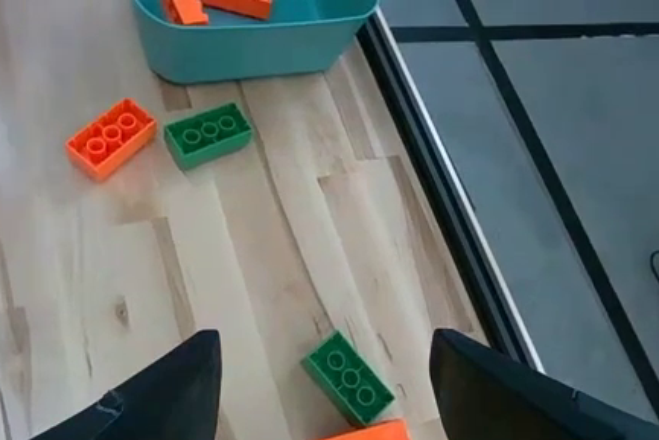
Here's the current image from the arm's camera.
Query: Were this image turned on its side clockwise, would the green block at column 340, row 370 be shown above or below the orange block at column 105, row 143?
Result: below
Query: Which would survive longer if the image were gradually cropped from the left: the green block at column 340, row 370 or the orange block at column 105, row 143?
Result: the green block
